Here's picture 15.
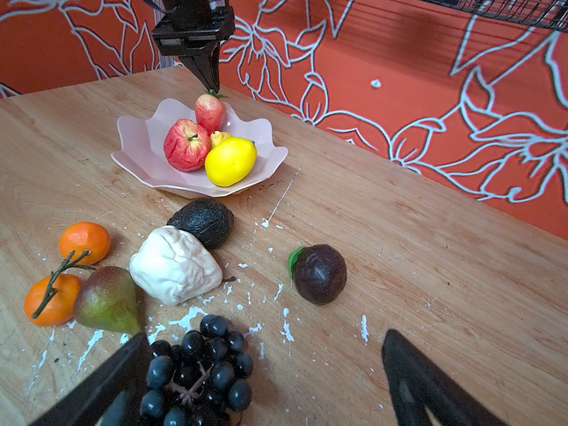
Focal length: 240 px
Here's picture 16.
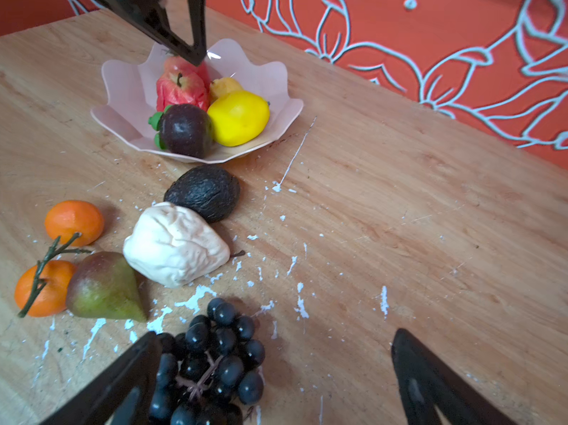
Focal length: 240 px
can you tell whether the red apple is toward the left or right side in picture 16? left
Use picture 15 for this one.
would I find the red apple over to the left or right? left
